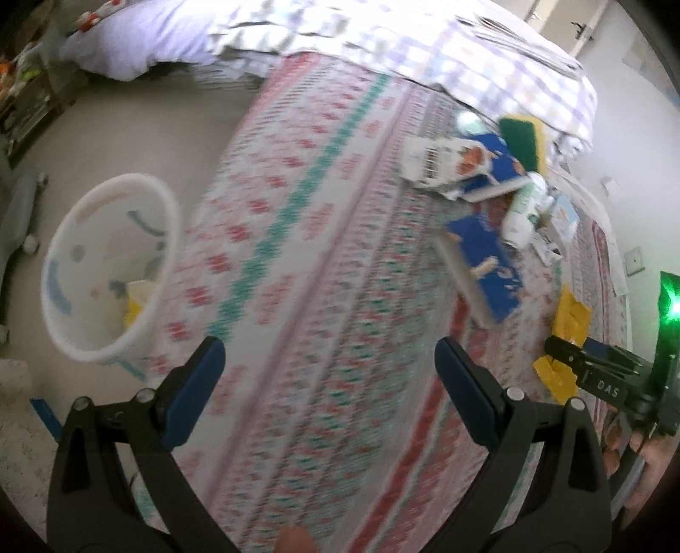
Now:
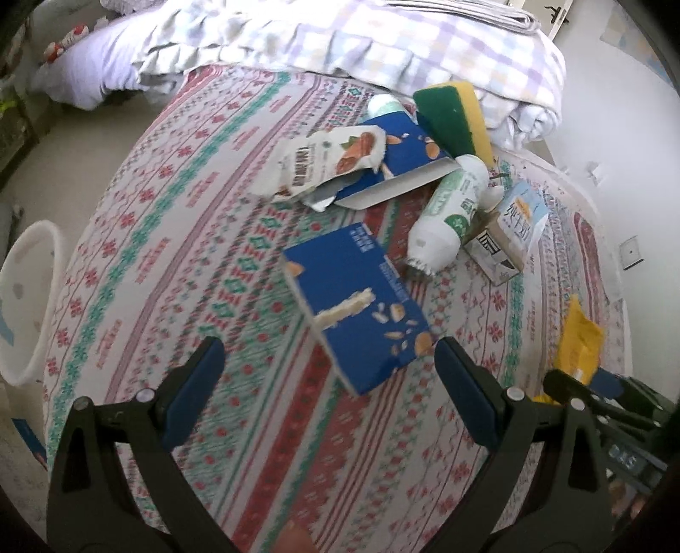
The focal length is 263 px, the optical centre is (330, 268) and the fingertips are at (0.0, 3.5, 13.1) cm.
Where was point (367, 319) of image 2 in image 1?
[496, 275]
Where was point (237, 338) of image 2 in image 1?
[411, 288]
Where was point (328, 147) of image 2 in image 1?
[449, 152]
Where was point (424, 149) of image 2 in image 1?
[513, 166]
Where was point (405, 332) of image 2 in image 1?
[514, 286]
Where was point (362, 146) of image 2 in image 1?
[474, 156]
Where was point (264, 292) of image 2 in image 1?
[423, 255]
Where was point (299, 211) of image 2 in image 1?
[432, 197]
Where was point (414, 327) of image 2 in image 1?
[517, 283]
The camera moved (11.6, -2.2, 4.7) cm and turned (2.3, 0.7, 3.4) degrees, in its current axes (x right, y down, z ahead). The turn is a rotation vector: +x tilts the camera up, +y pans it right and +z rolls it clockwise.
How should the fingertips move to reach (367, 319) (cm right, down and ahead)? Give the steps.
Match in image 1: (496, 275)
Lens distortion: too large to triangulate
Depth by eye ≈ 14.0 cm
Right of the camera = (x - centre x) * depth / focal length = (367 - 330) * 14.0 / 263 = 2.0 cm
Down from the camera = (y - centre y) * depth / focal length = (319 - 268) * 14.0 / 263 = 2.7 cm
From the fingertips = (right, down, depth) - fingertips = (2.0, 2.7, 14.0) - (0.0, 3.5, 13.1) = (2.0, -0.8, 0.9) cm
Between the fingers? maybe
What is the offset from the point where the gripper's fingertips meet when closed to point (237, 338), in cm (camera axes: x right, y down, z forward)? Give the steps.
Match in image 1: (411, 288)
Lens distortion: small
Without the rotation = (411, 288) rotated by (-2.3, -0.7, -3.4) degrees = (409, 294)
Disparity in x = 409 - 237 = 172 px
Pixels from centre = 409 - 330 = 79 px
Depth = (focal length * move right - pixels from centre * move ahead) / disparity = (263 * 11.6 - 79 * 4.7) / 172 = (3050.8 - 371.3) / 172 = 2679.5 / 172 = 15.6 cm
Right of the camera ≈ -5.9 cm
Down from the camera ≈ 4.5 cm
From the fingertips = (right, down, depth) - fingertips = (-5.9, 4.5, 15.6) - (0.0, 3.5, 13.1) = (-5.9, 1.0, 2.5) cm
Between the fingers? no
